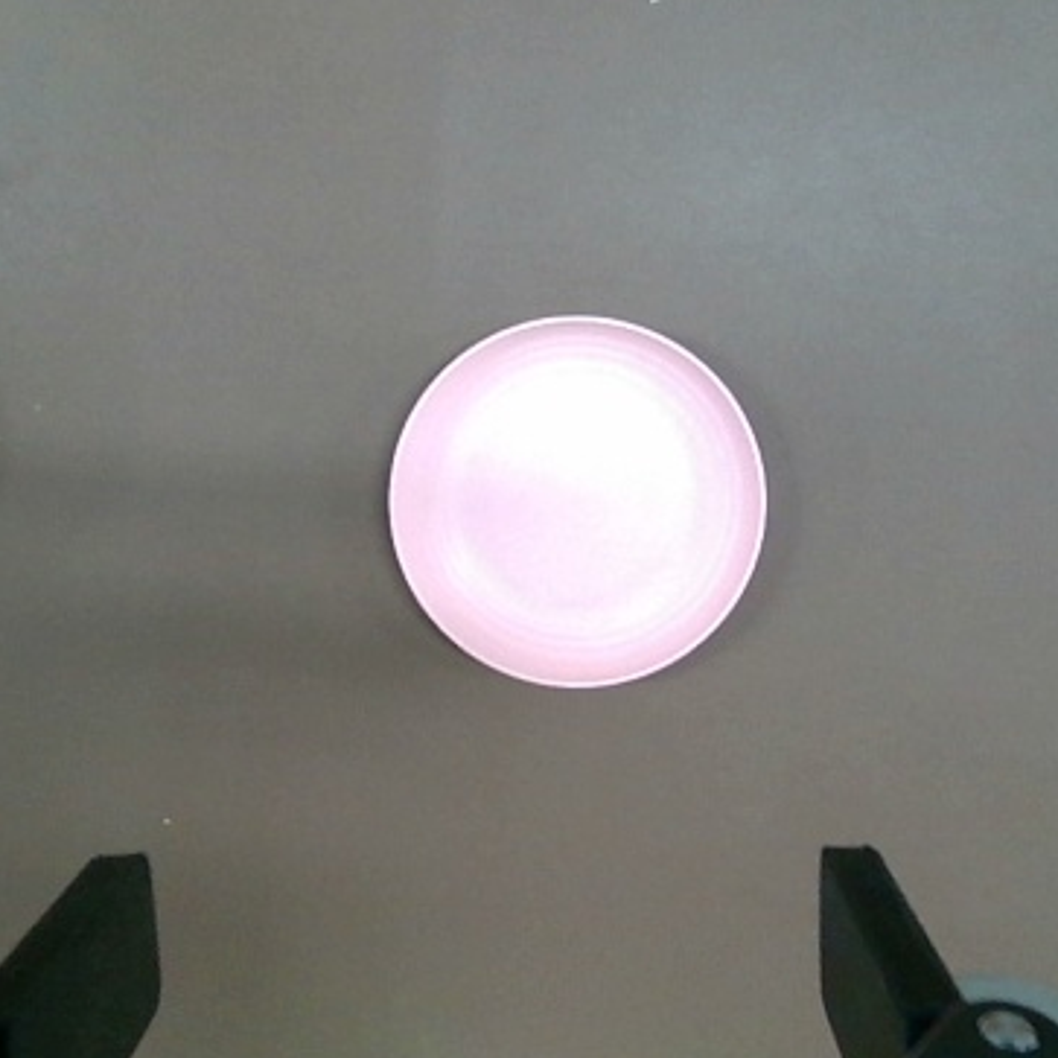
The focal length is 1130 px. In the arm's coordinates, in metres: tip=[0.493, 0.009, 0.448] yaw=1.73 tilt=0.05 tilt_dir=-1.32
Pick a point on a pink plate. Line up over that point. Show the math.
Pink plate: at (578, 470)
Spot straight below the gripper: (579, 474)
Offset right in the picture ≈ 0.000 m
Offset up in the picture ≈ 0.002 m
Picture right, in the arm's axes = (cos(yaw), sin(yaw)) = (cos(1.73), sin(1.73)) = (-0.159, 0.987)
Picture up, in the arm's axes = (-sin(yaw), cos(yaw)) = (-0.987, -0.159)
Move = offset right · picture right + offset up · picture up = 0.000 · (-0.159, 0.987) + 0.002 · (-0.987, -0.159) = (-0.002, 0.000) m
Goal = tip + move = (0.493, 0.009) + (-0.002, 0.000) = (0.491, 0.009) m
Distance to move = √((-0.002)² + 0.000²) = 0.002 m
Lined up before the move (within 0.02 m)? 0.002 < 0.02, so yes
